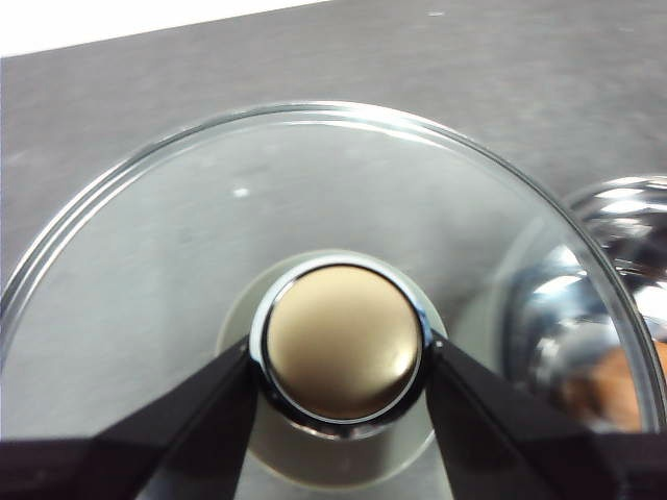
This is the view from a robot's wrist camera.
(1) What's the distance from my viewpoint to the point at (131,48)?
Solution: Looking through the camera, the point at (131,48) is about 56.8 centimeters away.
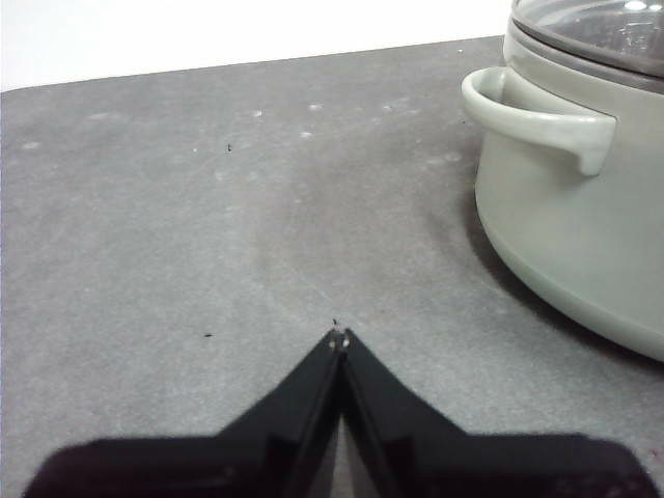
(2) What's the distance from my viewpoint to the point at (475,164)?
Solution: Looking through the camera, the point at (475,164) is about 40.4 centimeters away.
